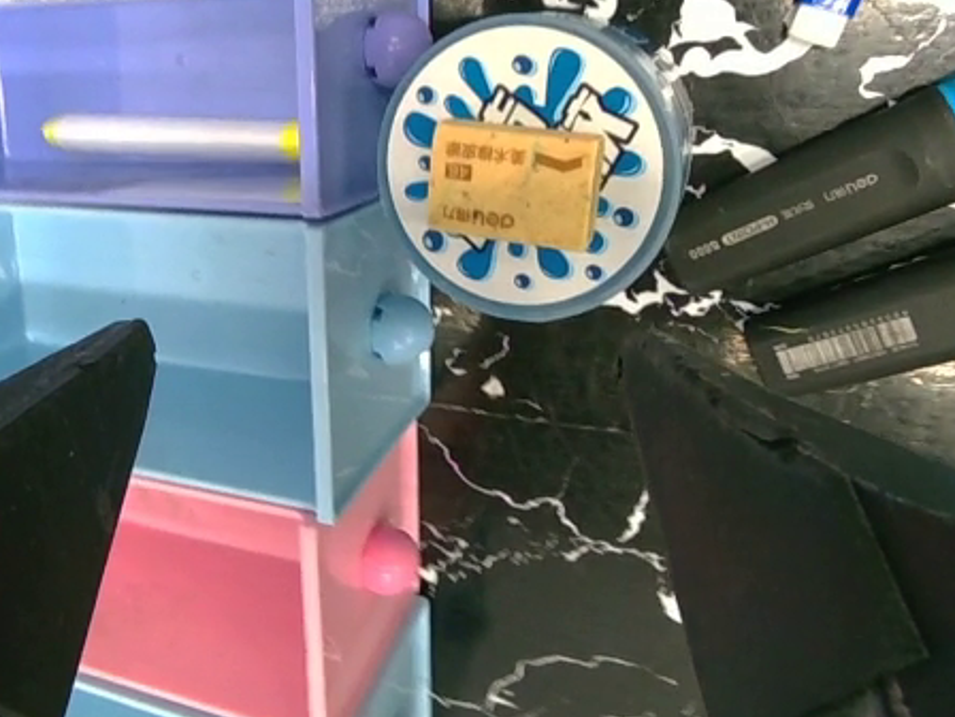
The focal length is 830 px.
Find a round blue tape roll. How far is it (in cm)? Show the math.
Pixel: (553, 71)
Opposite edges: (501, 316), (562, 13)
Apparent size = √((562 − 501)² + (316 − 13)²) = 309 px
Real size ≈ 6.4 cm
Depth = focal length × real size / apparent size = 830 × 6.4 / 309 = 17.2 cm
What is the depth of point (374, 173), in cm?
20.7
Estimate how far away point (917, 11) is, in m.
0.20
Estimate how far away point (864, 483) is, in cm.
8.0
